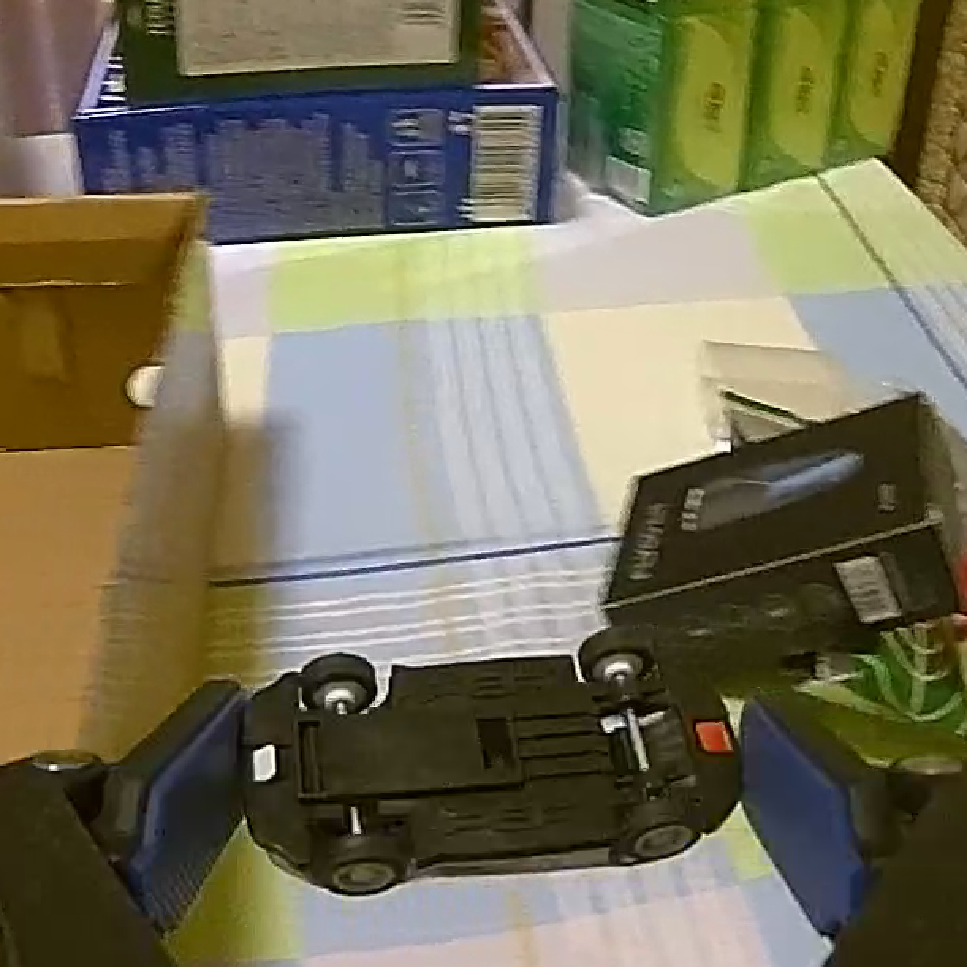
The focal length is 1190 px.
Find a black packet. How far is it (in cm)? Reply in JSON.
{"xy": [790, 545], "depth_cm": 39.4}
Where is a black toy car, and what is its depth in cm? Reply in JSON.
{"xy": [510, 760], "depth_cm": 13.7}
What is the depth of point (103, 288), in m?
0.475
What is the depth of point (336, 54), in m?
0.621
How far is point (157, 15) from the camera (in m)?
0.586
